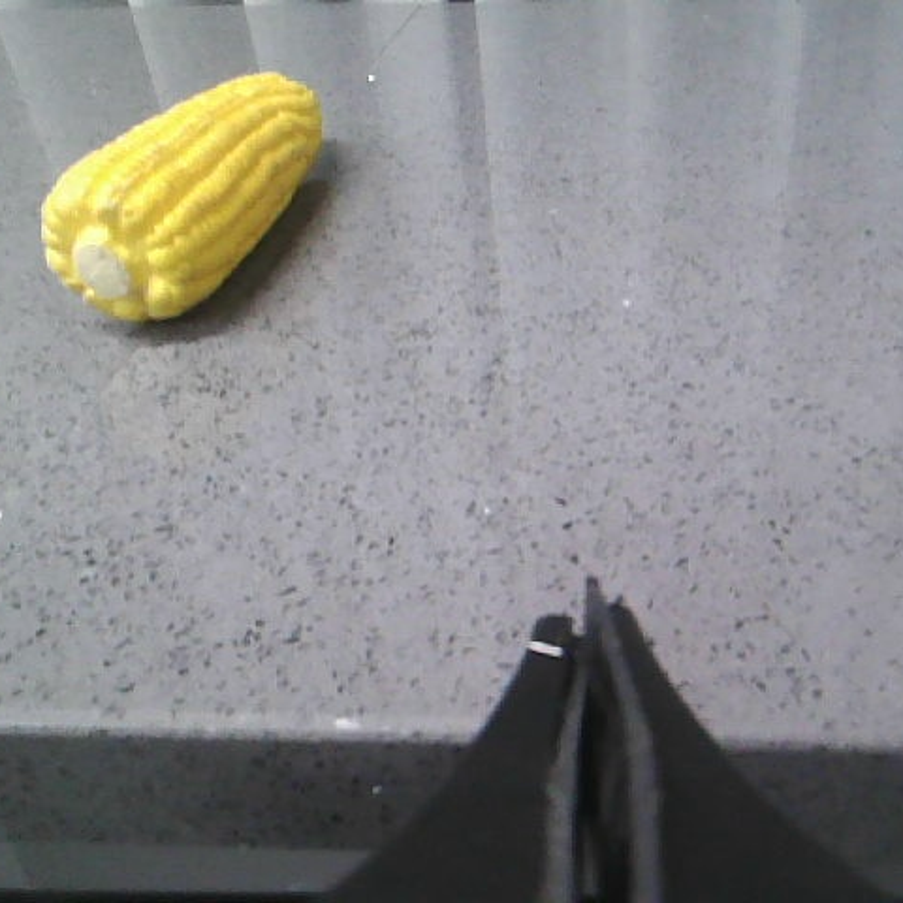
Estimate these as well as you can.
fingertip centering move for the corn seen at column 153, row 217 (cm; positive means left and down):
+12, -3
the corn seen at column 153, row 217 along-axis offset from fingertips (cm):
17
